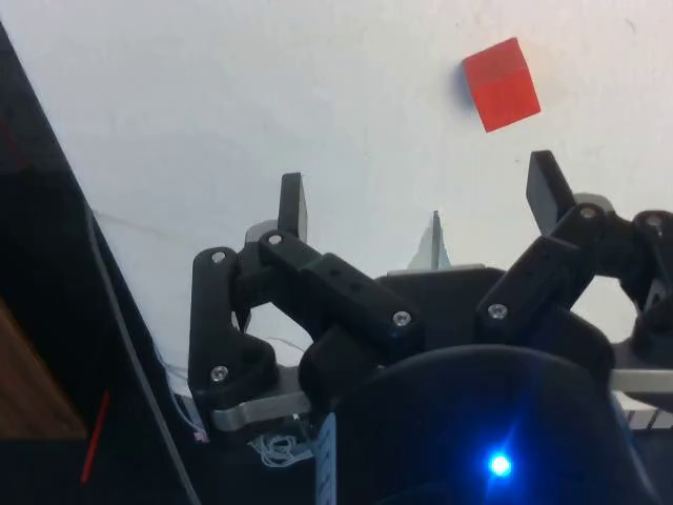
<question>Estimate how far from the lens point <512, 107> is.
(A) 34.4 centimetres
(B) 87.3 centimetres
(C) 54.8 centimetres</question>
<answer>C</answer>
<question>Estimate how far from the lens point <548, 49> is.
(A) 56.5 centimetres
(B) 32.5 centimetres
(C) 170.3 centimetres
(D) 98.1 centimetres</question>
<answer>A</answer>
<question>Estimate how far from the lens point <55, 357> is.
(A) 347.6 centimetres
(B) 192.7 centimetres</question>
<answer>B</answer>
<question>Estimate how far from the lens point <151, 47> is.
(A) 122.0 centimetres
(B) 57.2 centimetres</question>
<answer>B</answer>
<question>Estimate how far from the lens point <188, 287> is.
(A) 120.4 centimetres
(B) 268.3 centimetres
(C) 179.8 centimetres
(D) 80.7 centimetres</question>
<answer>D</answer>
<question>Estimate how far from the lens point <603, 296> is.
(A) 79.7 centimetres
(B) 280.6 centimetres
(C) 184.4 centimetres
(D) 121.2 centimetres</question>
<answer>A</answer>
